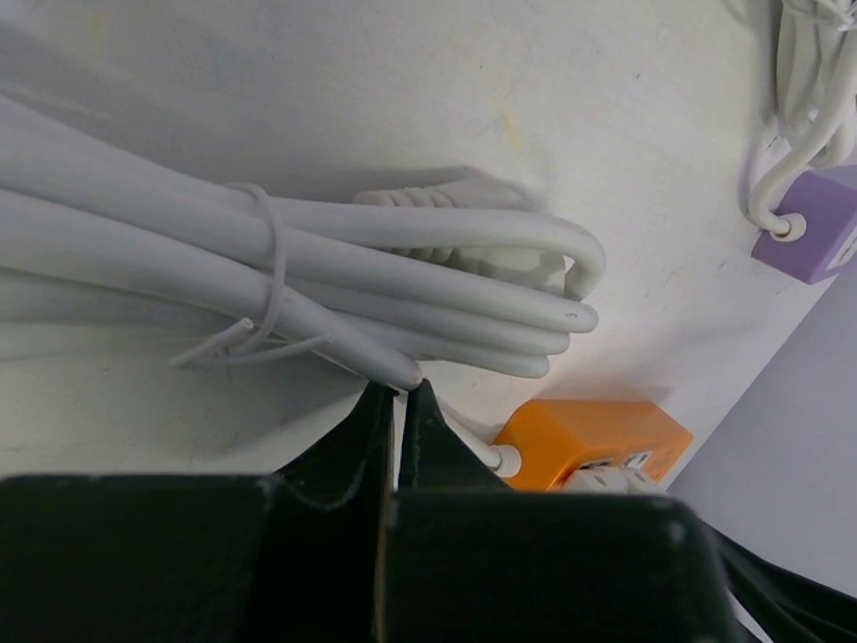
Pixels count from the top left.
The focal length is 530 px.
**Question:** If the purple power strip at pixel (822,194) were pushed toward the left edge of the photo, would it get horizontally farther from the orange socket block at pixel (560,436)?
A) no
B) yes
**Answer:** A

**Question:** Once the image is turned upside down by a half-turn rotation, is the orange socket block at pixel (560,436) on the right or left of the purple power strip at pixel (822,194)?
A) left
B) right
**Answer:** B

